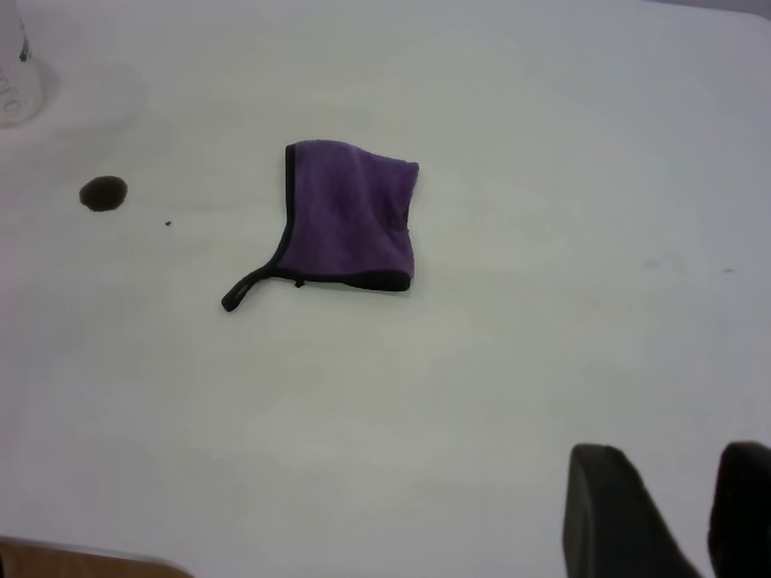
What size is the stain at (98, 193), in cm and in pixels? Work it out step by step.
Physical size: about 3.6 cm
Endpoints: (80, 193), (125, 193)
Size in pixels = 125 - 80 = 45 px
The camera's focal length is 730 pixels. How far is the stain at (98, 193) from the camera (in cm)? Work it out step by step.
Depth = focal length * physical size / size in pixels = 730 * 3.6 / 45 = 58.4 cm
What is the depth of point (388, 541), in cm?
45.1
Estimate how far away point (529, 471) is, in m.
0.476
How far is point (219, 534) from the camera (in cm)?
45.1
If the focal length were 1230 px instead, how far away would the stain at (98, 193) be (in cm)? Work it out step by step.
Depth = focal length * physical size / size in pixels = 1230 * 3.6 / 45 = 98.4 cm
